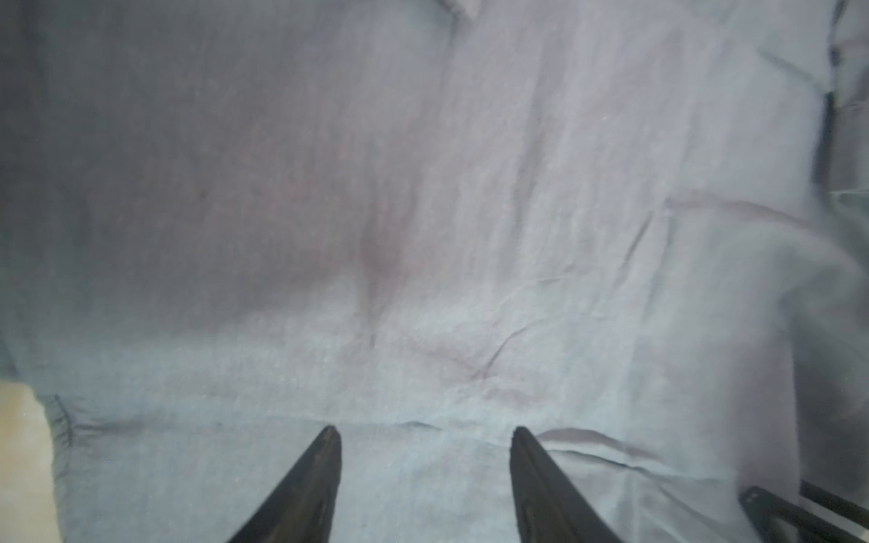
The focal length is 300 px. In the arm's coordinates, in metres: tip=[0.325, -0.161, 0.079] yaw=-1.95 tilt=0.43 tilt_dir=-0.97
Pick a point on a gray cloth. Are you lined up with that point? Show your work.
Gray cloth: at (403, 223)
Spot straight below the gripper: (387, 361)
Error right in the image ≈ 0.008 m
Error up in the image ≈ 0.067 m
Image right, in the arm's axes = (cos(yaw), sin(yaw)) = (cos(-1.95), sin(-1.95)) = (-0.370, -0.929)
Image up, in the arm's axes = (-sin(yaw), cos(yaw)) = (0.929, -0.370)
Move = error right × image right + error up × image up = 0.008 × (-0.370, -0.929) + 0.067 × (0.929, -0.370) = (0.059, -0.032) m
New position = tip + move = (0.325, -0.161) + (0.059, -0.032) = (0.384, -0.193) m
Distance to move = √(0.059² + (-0.032)²) = 0.067 m
Lined up (within 0.02 m)? 0.067 ≥ 0.02, so no
